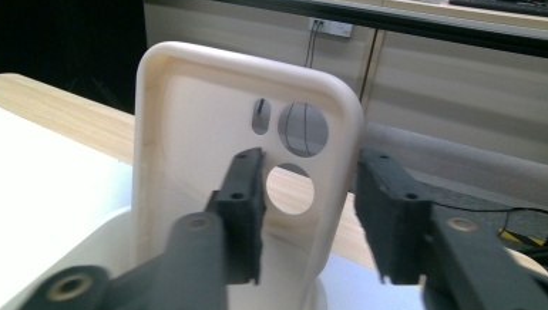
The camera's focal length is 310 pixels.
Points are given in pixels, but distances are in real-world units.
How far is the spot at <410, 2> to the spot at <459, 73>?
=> About 31.4 centimeters apart.
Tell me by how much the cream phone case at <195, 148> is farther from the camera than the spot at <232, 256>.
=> Looks like 4.3 centimeters.
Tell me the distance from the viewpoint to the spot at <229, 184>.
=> It's about 7.7 centimeters away.
